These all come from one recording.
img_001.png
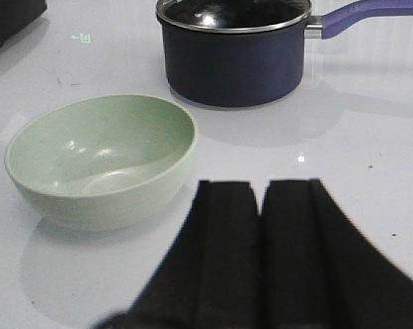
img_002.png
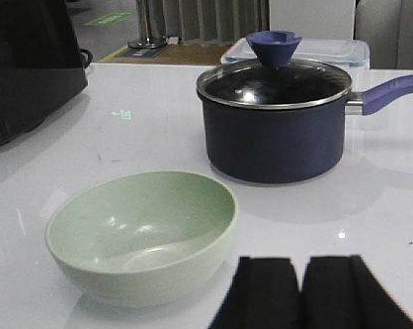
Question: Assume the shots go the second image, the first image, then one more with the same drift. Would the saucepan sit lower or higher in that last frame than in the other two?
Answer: Higher.

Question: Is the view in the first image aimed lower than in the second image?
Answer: Yes.

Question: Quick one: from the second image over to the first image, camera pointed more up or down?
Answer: Down.

